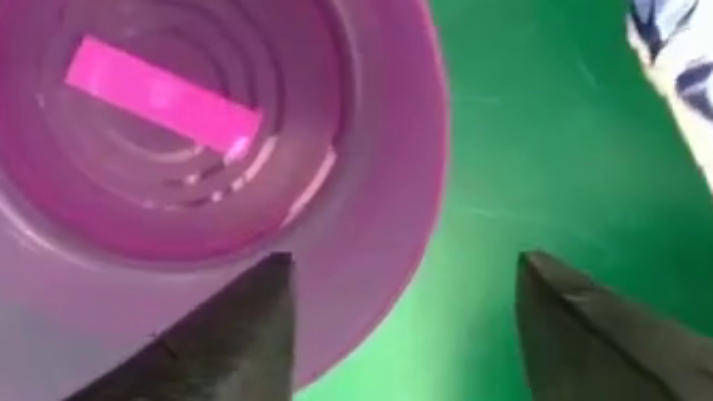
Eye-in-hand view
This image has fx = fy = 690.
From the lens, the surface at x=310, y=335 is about 0.162 metres away.
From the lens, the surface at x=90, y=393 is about 0.065 metres away.
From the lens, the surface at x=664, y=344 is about 0.076 metres away.
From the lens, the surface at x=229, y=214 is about 0.177 metres away.
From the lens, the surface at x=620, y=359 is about 0.076 metres away.
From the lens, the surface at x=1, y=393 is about 0.140 metres away.
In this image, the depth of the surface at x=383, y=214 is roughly 0.172 metres.
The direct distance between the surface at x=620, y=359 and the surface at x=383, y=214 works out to 0.099 metres.
